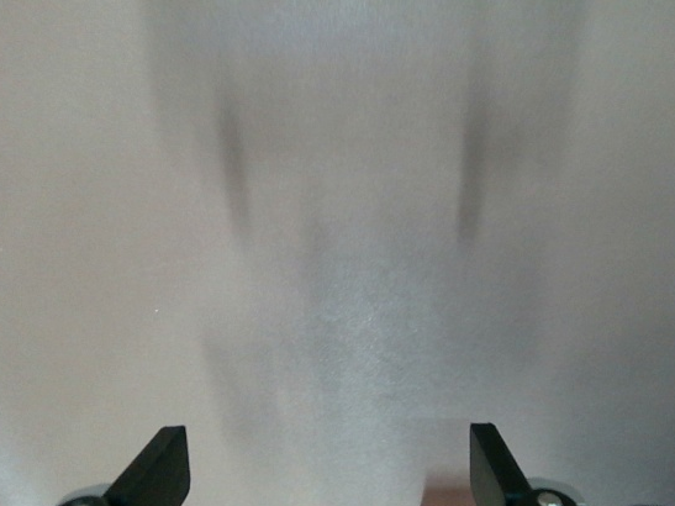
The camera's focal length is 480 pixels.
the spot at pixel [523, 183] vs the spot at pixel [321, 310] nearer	The spot at pixel [523, 183].
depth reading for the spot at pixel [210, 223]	21 centimetres.
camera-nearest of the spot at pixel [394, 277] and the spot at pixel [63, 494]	The spot at pixel [394, 277].
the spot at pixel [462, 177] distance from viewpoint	19 centimetres.
